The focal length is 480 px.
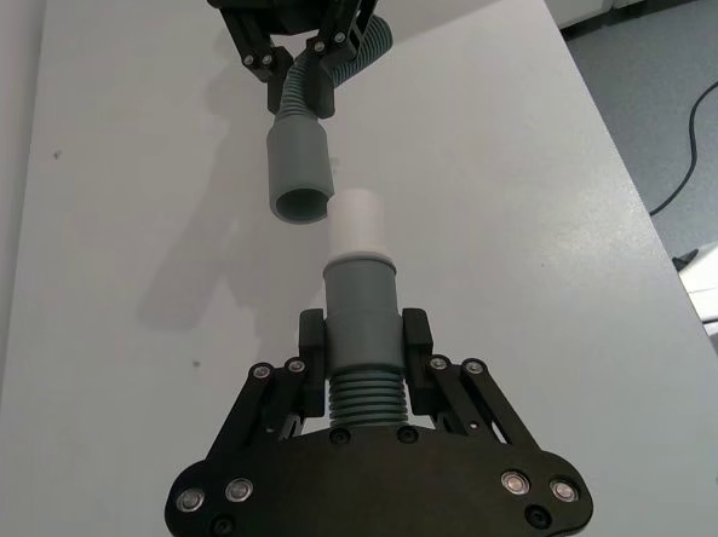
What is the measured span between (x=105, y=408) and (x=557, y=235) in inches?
13.22

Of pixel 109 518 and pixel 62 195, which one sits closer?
pixel 109 518

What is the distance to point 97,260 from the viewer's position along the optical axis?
0.391m

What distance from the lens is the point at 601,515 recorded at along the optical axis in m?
0.247

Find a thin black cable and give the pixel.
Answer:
[691, 126]

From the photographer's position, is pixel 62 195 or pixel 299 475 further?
pixel 62 195

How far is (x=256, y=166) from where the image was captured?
0.391 meters

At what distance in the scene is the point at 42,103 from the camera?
1.507ft

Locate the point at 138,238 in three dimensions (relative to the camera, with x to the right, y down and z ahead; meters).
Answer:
(-0.185, -0.025, 0.394)

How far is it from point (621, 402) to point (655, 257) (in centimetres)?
9.7

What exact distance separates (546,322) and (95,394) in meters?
0.316

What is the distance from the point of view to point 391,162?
0.366 m

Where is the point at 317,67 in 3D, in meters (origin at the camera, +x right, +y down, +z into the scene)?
(-0.020, -0.098, 0.231)

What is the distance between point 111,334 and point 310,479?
1.005ft

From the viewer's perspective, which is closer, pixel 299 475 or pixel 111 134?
pixel 299 475

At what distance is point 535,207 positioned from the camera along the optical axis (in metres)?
0.332

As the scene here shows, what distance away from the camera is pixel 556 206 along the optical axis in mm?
331

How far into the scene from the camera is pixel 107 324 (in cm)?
36.3
